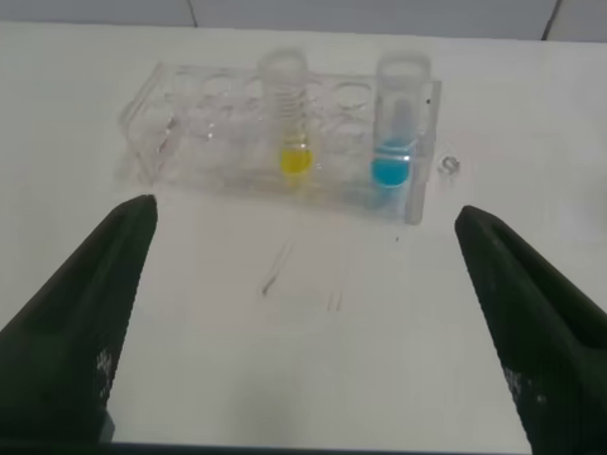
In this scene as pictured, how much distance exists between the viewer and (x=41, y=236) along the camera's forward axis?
0.34 metres

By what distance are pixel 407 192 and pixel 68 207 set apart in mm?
301

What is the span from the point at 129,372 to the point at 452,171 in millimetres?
297

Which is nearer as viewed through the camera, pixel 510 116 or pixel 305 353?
pixel 305 353

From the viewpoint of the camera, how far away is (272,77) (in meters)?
0.26

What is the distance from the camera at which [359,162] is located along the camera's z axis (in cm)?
35.6

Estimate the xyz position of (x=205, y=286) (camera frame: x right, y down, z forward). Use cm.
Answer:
(-7.5, 4.5, 30.8)

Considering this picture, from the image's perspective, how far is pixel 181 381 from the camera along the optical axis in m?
0.27

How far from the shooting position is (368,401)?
0.26 metres

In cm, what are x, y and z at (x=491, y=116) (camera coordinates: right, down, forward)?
(17.1, -10.1, 38.9)

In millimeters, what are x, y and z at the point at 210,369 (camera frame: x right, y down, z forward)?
(-63, 96, 272)

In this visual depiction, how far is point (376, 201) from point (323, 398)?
160mm

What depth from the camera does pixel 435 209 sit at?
0.33 metres

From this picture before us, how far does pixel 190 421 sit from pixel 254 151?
0.743ft

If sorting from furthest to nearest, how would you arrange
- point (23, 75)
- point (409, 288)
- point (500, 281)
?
1. point (23, 75)
2. point (409, 288)
3. point (500, 281)

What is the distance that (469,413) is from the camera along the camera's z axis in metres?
0.25

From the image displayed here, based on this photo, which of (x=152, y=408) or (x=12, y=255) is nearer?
(x=152, y=408)

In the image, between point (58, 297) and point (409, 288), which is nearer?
point (58, 297)

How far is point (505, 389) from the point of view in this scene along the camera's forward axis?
0.26m

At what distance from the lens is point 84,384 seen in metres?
0.07

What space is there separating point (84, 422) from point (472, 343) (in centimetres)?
25.2

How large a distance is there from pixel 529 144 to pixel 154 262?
331mm

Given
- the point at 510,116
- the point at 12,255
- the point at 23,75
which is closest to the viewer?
the point at 12,255
